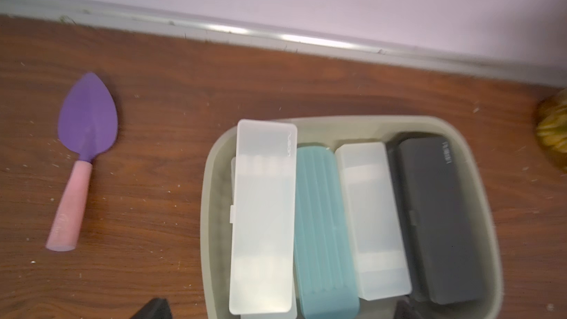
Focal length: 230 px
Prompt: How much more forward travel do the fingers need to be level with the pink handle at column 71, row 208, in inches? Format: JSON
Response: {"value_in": 6.4}

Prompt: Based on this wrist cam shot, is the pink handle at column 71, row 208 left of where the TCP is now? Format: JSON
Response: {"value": true}

